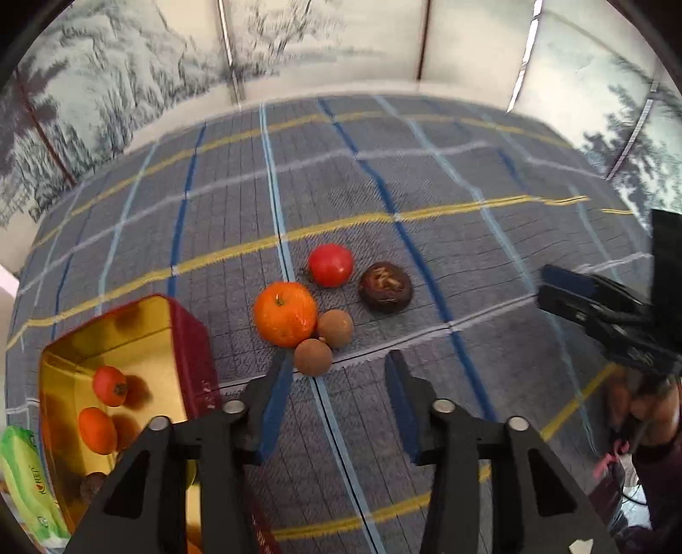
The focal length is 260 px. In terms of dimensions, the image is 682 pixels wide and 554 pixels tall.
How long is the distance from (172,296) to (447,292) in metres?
0.226

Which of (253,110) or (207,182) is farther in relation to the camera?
(253,110)

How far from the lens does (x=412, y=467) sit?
0.439ft

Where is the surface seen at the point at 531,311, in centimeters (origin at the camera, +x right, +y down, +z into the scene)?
(16.7, 1.9, 18.4)

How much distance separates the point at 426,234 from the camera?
221 mm

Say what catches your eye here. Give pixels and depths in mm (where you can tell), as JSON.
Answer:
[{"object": "green tissue pack", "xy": [21, 482]}, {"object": "dark brown fruit", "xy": [385, 287], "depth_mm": 172}, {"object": "red fruit", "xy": [330, 264], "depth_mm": 178}, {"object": "gold tin", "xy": [128, 324], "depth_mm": 147}]

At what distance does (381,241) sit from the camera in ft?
0.708

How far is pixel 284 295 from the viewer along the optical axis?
0.514 ft

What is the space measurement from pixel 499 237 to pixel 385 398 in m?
0.188

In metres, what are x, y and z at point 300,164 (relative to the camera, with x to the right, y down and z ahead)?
(-0.044, -0.142, 0.271)

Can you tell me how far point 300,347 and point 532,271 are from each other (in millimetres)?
221

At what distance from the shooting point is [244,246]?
215 millimetres

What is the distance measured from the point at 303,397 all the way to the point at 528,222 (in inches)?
11.33

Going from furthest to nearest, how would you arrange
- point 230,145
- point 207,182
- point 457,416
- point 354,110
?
point 354,110 > point 230,145 > point 207,182 > point 457,416

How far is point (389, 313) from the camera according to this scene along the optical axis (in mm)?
185

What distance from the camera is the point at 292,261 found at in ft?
0.677

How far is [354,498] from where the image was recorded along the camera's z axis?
0.125 metres

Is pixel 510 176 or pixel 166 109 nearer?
pixel 510 176
